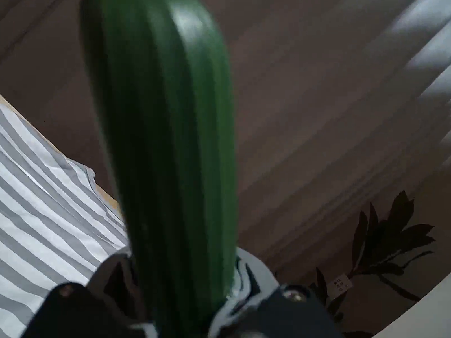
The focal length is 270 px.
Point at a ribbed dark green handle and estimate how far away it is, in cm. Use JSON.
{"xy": [157, 60], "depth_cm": 5.4}
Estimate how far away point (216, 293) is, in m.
0.080
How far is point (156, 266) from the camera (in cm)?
7.2
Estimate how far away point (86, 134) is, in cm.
101.2
